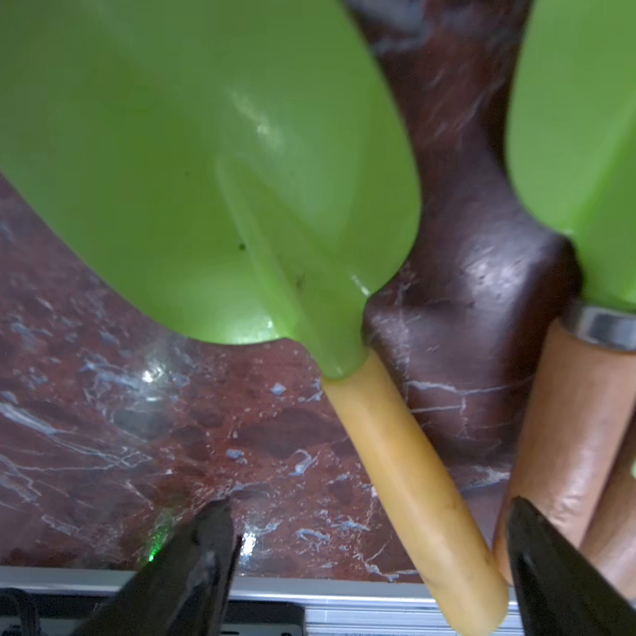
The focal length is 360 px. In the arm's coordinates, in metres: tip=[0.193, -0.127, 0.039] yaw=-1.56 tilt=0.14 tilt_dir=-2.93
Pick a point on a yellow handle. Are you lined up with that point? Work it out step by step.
Yellow handle: at (411, 479)
Spot straight below the gripper: (367, 481)
Error right in the picture ≈ 0.012 m
Error up in the picture ≈ 0.003 m
Picture right, in the arm's axes = (cos(yaw), sin(yaw)) = (cos(-1.56), sin(-1.56)) = (0.011, -1.000)
Picture up, in the arm's axes = (-sin(yaw), cos(yaw)) = (1.000, 0.011)
Move = error right × picture right + error up × picture up = 0.012 × (0.011, -1.000) + 0.003 × (1.000, 0.011) = (0.003, -0.012) m
Goal = tip + move = (0.193, -0.127) + (0.003, -0.012) = (0.196, -0.139) m
Length of the move = √(0.003² + (-0.012)²) = 0.012 m
Lined up (within 0.02 m)? 0.012 < 0.02, so yes
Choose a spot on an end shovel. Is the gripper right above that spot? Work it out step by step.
End shovel: at (201, 165)
Spot straight below the gripper: (367, 481)
Error right in the picture ≈ -0.033 m
Error up in the picture ≈ 0.078 m
Picture right, in the arm's axes = (cos(yaw), sin(yaw)) = (cos(-1.56), sin(-1.56)) = (0.011, -1.000)
Picture up, in the arm's axes = (-sin(yaw), cos(yaw)) = (1.000, 0.011)
Move = error right × picture right + error up × picture up = -0.033 × (0.011, -1.000) + 0.078 × (1.000, 0.011) = (0.078, 0.034) m
Goal = tip + move = (0.193, -0.127) + (0.078, 0.034) = (0.271, -0.093) m
Length of the move = √(0.078² + 0.034²) = 0.085 m
Lined up (within 0.02 m)? 0.085 ≥ 0.02, so no
